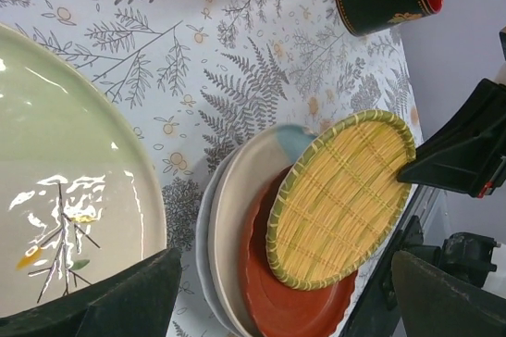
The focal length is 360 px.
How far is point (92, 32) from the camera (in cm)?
24.2
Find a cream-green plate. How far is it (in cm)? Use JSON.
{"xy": [83, 210], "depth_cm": 20.0}
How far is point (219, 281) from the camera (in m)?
0.259
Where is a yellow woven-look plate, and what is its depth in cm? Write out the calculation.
Location: (339, 201)
Edges: (285, 283), (396, 116)
Apparent size = √((396 − 285)² + (283 − 116)²) = 201 px
True size ≈ 17.1 cm
Distance from the camera = focal length × true size ÷ apparent size = 360 × 17.1 ÷ 201 = 30.6 cm
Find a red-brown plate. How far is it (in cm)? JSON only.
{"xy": [297, 320], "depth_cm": 34.0}
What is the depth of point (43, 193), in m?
0.184
